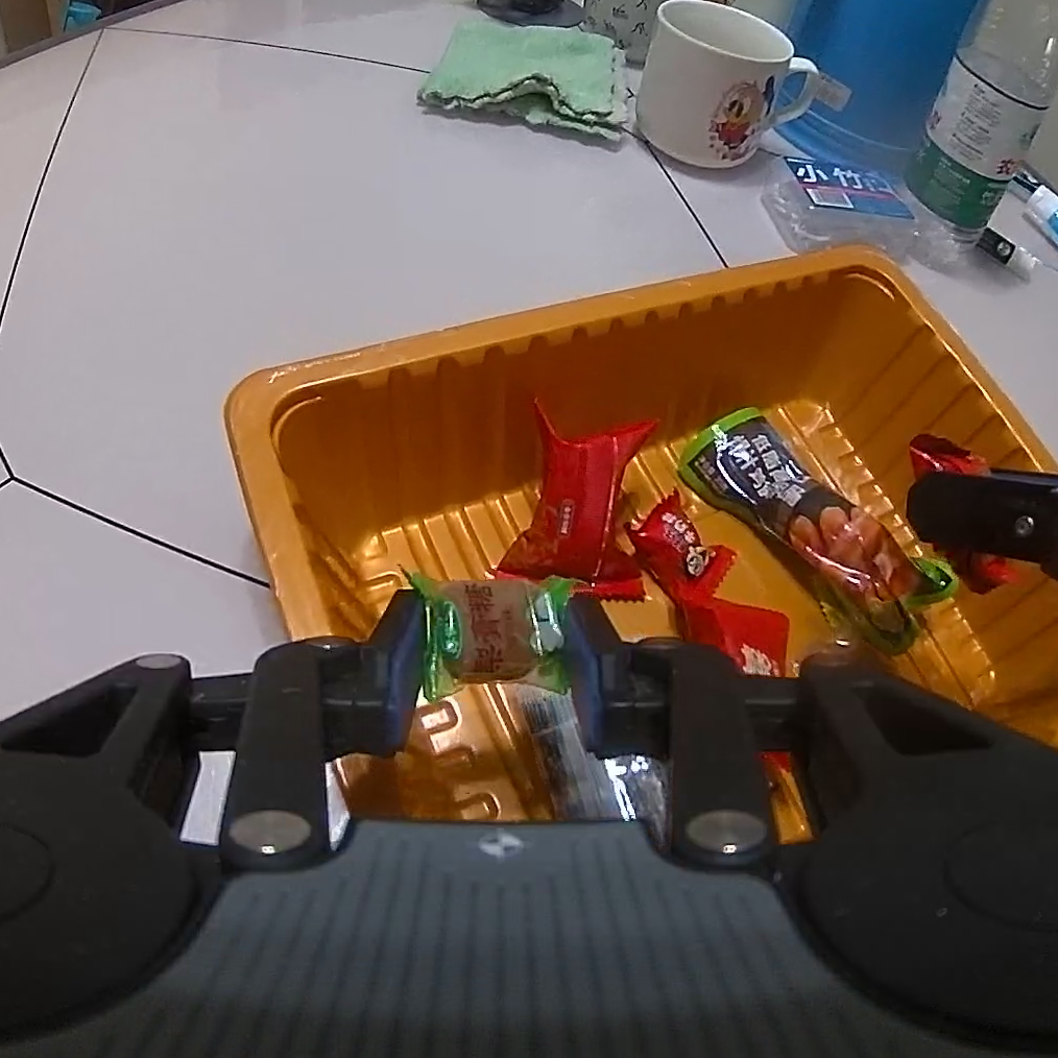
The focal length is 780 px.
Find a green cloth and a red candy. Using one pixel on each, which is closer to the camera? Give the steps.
Green cloth: pixel (551, 76), depth ≈ 43.6 cm
Red candy: pixel (673, 552), depth ≈ 25.8 cm
Compare the depths: 25.8 < 43.6
Closer: red candy
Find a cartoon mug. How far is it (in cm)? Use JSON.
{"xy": [719, 67], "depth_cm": 38.3}
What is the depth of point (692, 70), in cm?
39.2
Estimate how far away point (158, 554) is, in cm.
25.5
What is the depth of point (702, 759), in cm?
7.2
